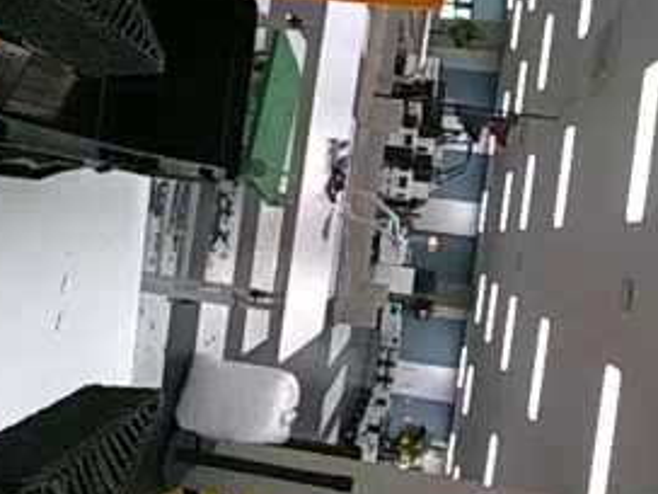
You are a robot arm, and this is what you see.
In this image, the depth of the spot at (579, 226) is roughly 18.3 feet.
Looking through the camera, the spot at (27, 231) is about 1.5 feet away.
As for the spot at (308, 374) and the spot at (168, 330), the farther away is the spot at (308, 374).
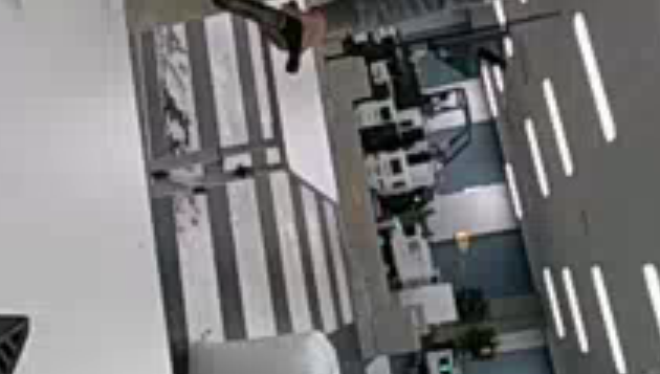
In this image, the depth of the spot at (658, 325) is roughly 20.8 feet.
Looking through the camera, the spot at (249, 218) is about 12.3 feet away.
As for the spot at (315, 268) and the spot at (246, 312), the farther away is the spot at (315, 268).
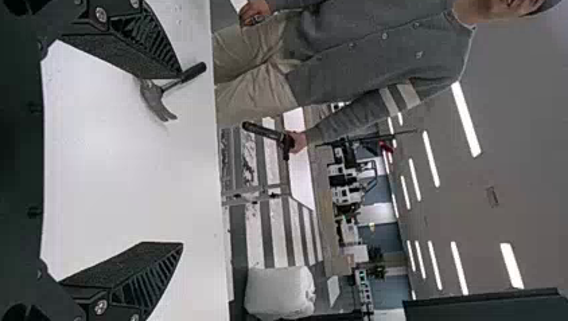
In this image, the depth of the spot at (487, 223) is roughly 13.2 feet.
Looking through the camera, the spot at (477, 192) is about 13.9 feet away.
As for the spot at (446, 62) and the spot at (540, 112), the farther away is the spot at (540, 112).
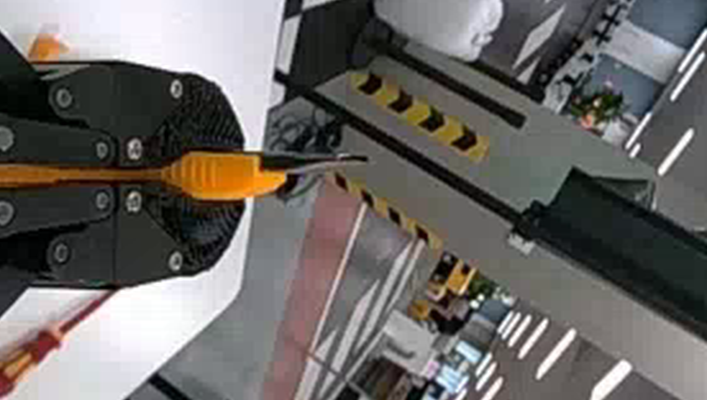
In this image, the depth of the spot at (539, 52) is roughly 26.4 feet.
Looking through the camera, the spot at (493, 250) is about 9.3 feet away.
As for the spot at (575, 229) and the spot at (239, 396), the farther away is the spot at (239, 396).
